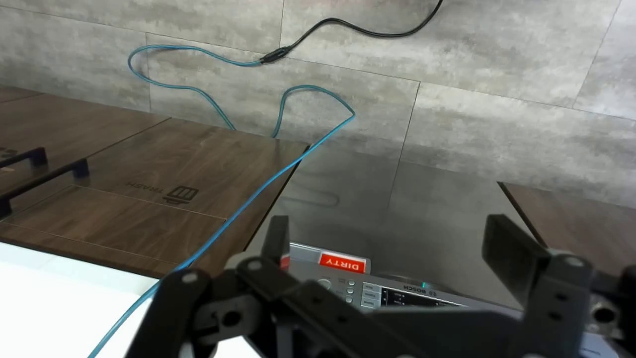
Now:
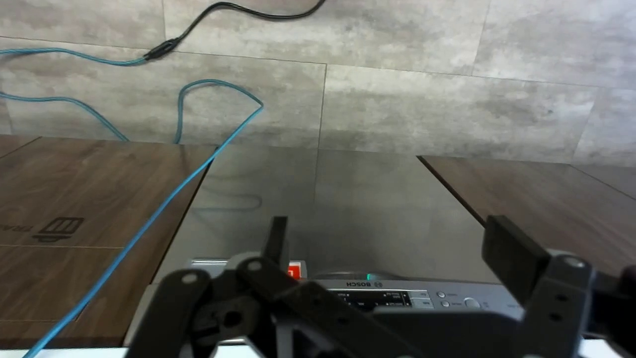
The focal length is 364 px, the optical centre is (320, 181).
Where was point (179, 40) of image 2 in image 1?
[290, 48]
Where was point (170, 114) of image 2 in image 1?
[273, 111]
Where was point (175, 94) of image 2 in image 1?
[279, 94]
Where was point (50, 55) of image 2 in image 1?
[188, 52]
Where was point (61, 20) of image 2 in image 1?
[201, 24]
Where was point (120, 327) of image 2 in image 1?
hidden
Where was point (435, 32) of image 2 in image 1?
[538, 60]
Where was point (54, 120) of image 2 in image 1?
[181, 104]
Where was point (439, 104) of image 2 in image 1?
[531, 133]
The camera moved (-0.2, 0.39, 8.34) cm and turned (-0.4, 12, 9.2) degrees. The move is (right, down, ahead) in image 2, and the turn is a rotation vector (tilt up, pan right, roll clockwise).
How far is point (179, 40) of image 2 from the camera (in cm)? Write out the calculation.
In image 1: (290, 48)
Lens distortion: small
Without the rotation = (290, 48) rotated by (0.4, -12, -9.2) degrees = (188, 52)
Shift in y = 52 - 40 = 12 px
Pixels from centre = 52 - 181 = -129 px
Depth = (focal length × move down - pixels from centre × move ahead) / shift = (364 × 0.39 - (-129) × 8.34) / 12 = (141.96 - (-1075.86)) / 12 = 1217.82 / 12 = 101.5 cm
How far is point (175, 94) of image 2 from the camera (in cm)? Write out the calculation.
In image 1: (279, 94)
Lens distortion: small
Without the rotation = (279, 94) rotated by (0.4, -12, -9.2) degrees = (184, 101)
Shift in x = 184 - 175 = 9 px, too small to triangulate
Estimated depth ≈ 106.9 cm
